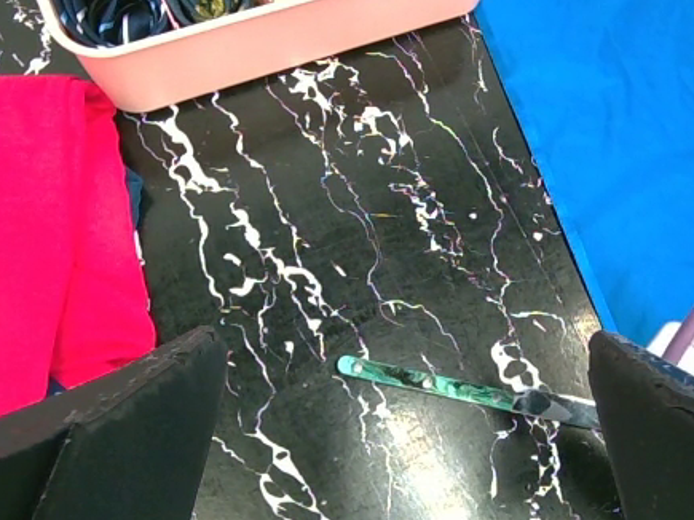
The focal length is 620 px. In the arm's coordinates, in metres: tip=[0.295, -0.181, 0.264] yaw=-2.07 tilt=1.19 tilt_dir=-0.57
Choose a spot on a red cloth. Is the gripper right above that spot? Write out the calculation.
Red cloth: at (18, 174)
Where the gripper would land: (337, 420)
Offset right in the picture ≈ -0.193 m
Offset up in the picture ≈ 0.129 m
Picture right, in the arm's axes = (cos(yaw), sin(yaw)) = (cos(-2.07), sin(-2.07)) = (-0.479, -0.878)
Picture up, in the arm's axes = (-sin(yaw), cos(yaw)) = (0.878, -0.479)
Move = offset right * picture right + offset up * picture up = -0.193 * (-0.479, -0.878) + 0.129 * (0.878, -0.479) = (0.206, 0.108) m
New position = tip + move = (0.295, -0.181) + (0.206, 0.108) = (0.501, -0.073) m
Length of the move = sqrt(0.206^2 + 0.108^2) = 0.233 m
Lined up (within 0.02 m)? 0.233 >= 0.02, so no
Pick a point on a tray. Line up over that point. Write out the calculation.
Tray: at (318, 10)
Where the gripper would land: (337, 420)
Offset right in the picture ≈ -0.030 m
Offset up in the picture ≈ 0.242 m
Picture right, in the arm's axes = (cos(yaw), sin(yaw)) = (cos(-2.07), sin(-2.07)) = (-0.479, -0.878)
Picture up, in the arm's axes = (-sin(yaw), cos(yaw)) = (0.878, -0.479)
Move = offset right * picture right + offset up * picture up = -0.030 * (-0.479, -0.878) + 0.242 * (0.878, -0.479) = (0.227, -0.090) m
New position = tip + move = (0.295, -0.181) + (0.227, -0.090) = (0.522, -0.271) m
Length of the move = sqrt(0.227^2 + (-0.090)^2) = 0.244 m
Lined up already (within 0.02 m)? 0.244 >= 0.02, so no
